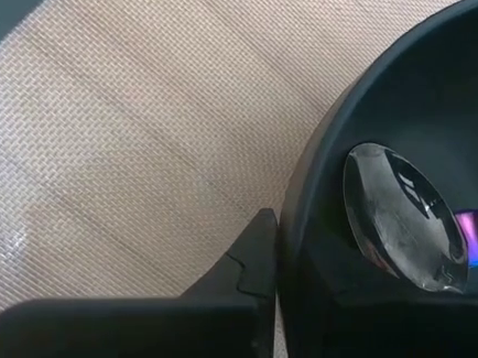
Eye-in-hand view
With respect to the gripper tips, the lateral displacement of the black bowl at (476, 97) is 3 in right.
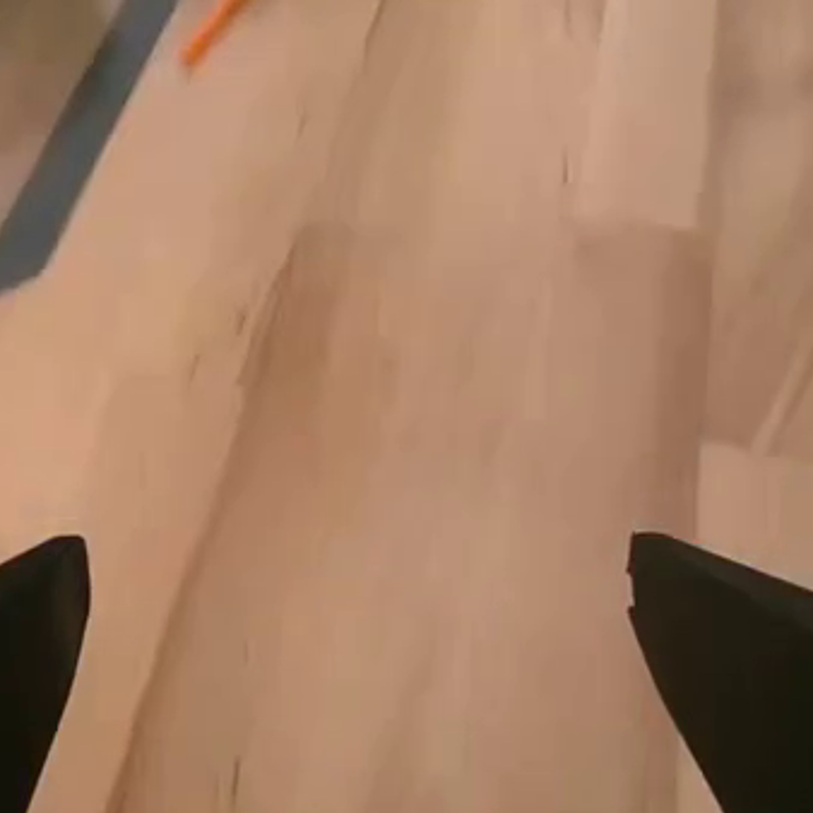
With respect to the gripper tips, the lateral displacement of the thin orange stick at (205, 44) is 2 in left.
